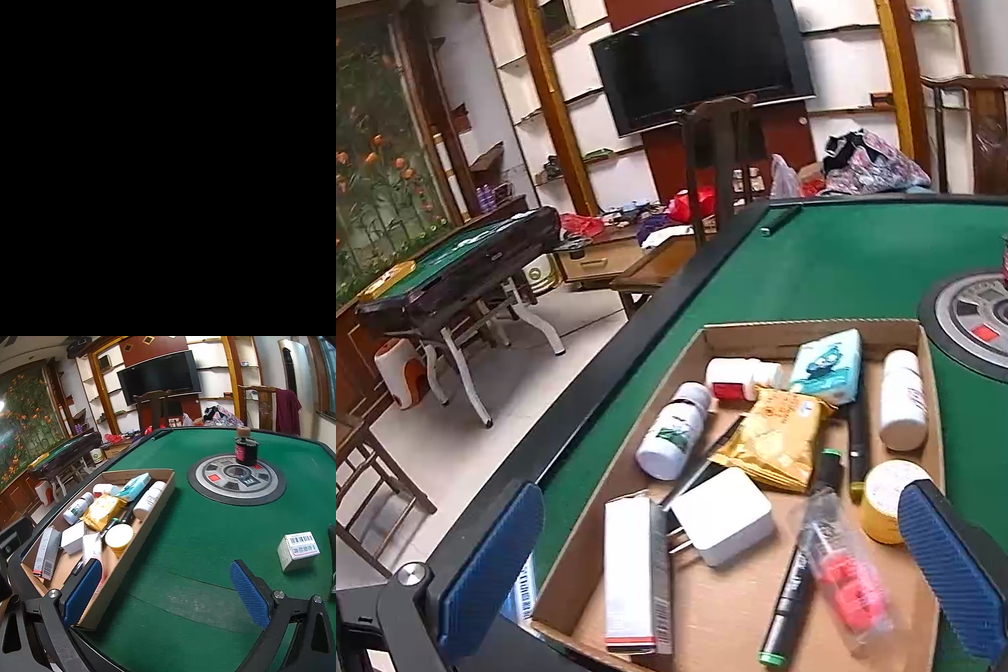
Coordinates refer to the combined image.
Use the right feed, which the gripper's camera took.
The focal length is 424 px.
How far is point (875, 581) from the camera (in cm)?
18.7
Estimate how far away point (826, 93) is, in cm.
191.0
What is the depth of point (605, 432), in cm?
36.0
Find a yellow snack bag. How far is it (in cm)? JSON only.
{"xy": [783, 436], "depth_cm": 27.1}
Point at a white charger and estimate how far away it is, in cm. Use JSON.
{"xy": [725, 515], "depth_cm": 23.2}
